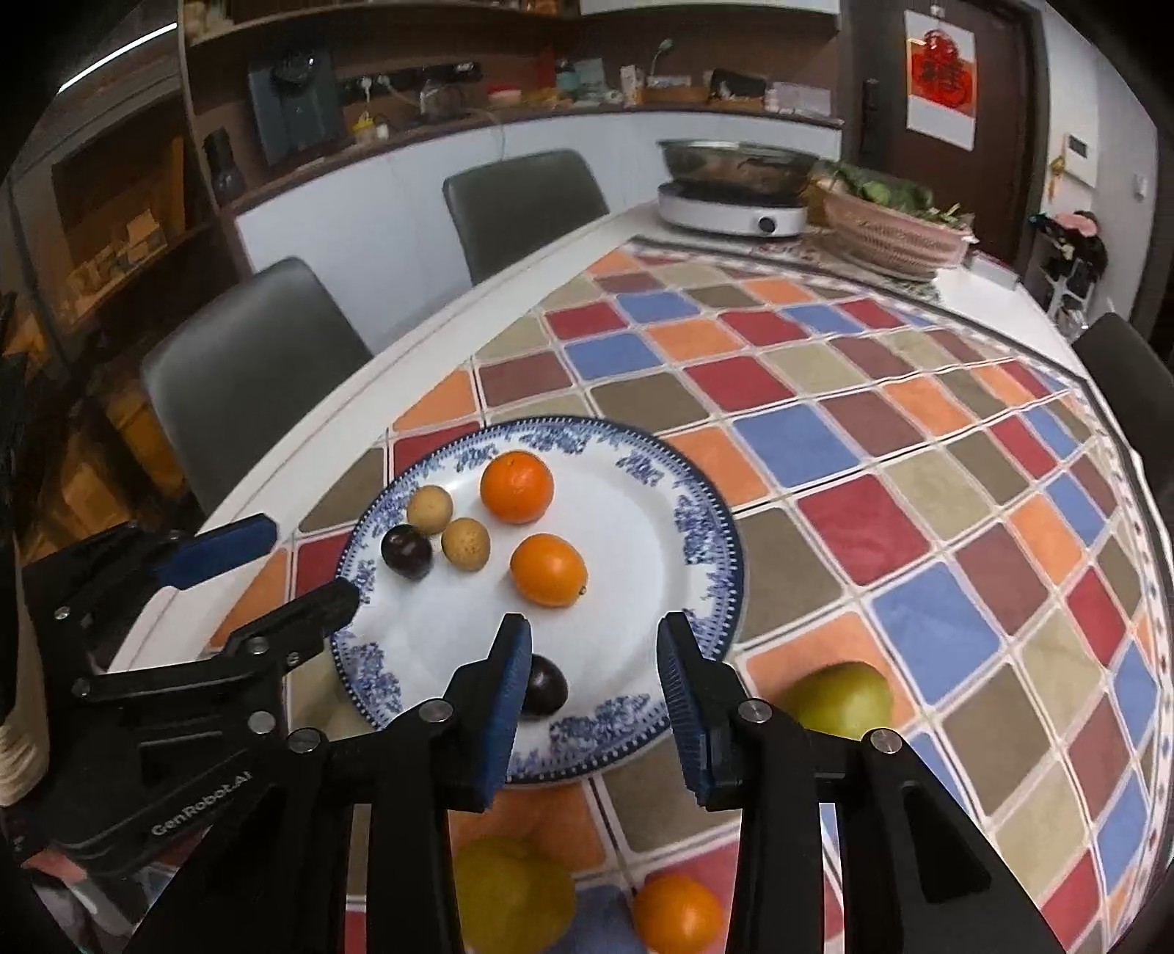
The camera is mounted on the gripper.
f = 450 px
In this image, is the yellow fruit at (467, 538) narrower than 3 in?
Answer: yes
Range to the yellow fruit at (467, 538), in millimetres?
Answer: That's 221 mm.
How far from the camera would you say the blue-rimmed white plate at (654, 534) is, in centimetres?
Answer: Approximately 23 cm.
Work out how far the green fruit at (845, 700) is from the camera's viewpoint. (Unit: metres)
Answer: 0.13 m.
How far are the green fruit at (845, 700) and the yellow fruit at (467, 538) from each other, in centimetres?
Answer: The distance is about 18 cm.
